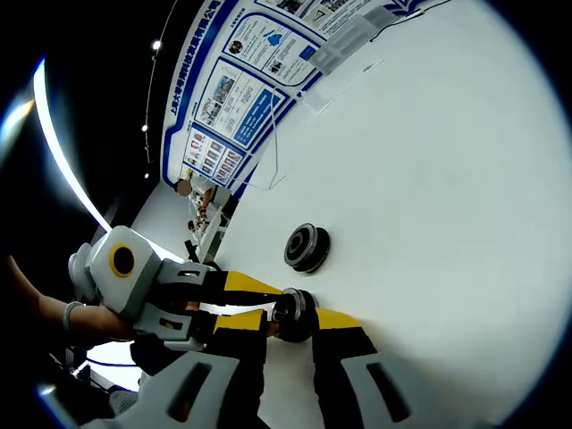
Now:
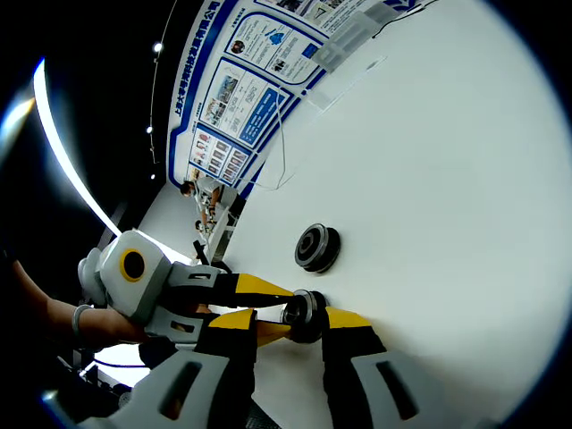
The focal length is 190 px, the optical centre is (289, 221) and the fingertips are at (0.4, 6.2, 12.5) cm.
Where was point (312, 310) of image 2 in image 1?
[300, 309]
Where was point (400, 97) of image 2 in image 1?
[395, 99]
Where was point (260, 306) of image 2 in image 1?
[249, 304]
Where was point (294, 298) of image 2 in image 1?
[283, 297]
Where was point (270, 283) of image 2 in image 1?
[259, 281]
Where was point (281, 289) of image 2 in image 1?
[269, 287]
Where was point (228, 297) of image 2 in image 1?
[217, 294]
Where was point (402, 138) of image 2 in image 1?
[395, 138]
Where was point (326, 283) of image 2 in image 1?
[315, 283]
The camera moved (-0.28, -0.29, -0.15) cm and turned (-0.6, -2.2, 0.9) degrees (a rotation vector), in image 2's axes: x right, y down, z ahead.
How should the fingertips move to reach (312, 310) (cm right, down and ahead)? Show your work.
Same point in image 1: (300, 309)
Lens distortion: small
Corrected for the turn = (300, 309) rotated by (0.6, 2.2, -0.9) degrees = (309, 307)
Disparity in x = 309 - 312 = -3 px, too small to triangulate
Estimated depth: about 11.9 cm
Right of the camera: about 1.5 cm
Down from the camera: about 6.1 cm
Offset = (right, down, depth) - fingertips = (1.5, 6.1, 11.9) - (0.4, 6.2, 12.5) = (1.1, -0.1, -0.6) cm
If I closed now, would that point be between the fingertips? yes
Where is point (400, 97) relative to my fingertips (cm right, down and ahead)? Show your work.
Same point in image 1: (395, 99)
Lens distortion: too large to triangulate
Estimated depth: about 16.4 cm
Right of the camera: about 13.5 cm
Down from the camera: about -15.0 cm
Offset = (right, down, depth) - fingertips = (13.5, -15.0, 16.4) - (0.4, 6.2, 12.5) = (13.1, -21.2, 3.9) cm
If I closed now, would that point be between the fingertips? no
